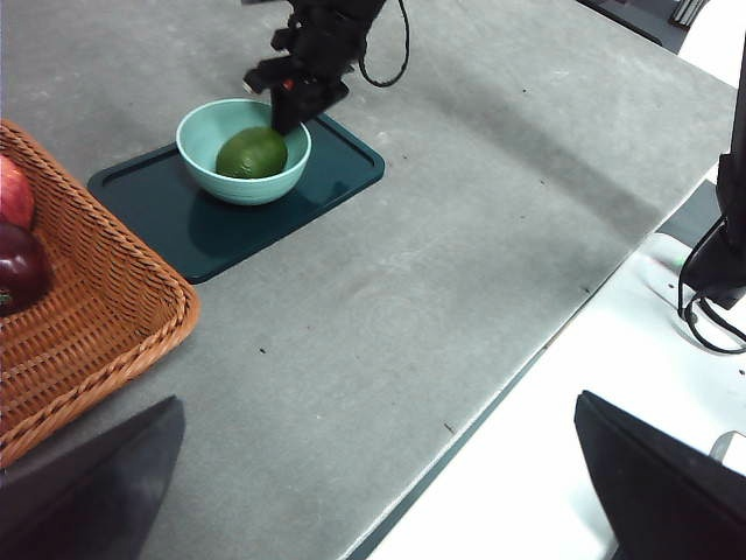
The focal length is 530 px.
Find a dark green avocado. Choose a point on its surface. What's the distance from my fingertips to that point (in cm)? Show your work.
Where the fingertips would meet: at (386, 407), depth ≈ 12.3 cm
Dark green avocado: at (251, 153), depth ≈ 49.0 cm
Forward = object depth − fingertip depth = 49.0 − 12.3 = 36.7 cm
Right of the fingertips ≈ -12.2 cm
Down from the fingertips ≈ -14.7 cm
Distance = √(forward² + right² + down²) = √(36.7² + (-12.2)² + (-14.7)²) = 41.4 cm
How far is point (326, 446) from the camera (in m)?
0.38
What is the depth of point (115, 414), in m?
0.37
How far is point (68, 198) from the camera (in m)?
0.41
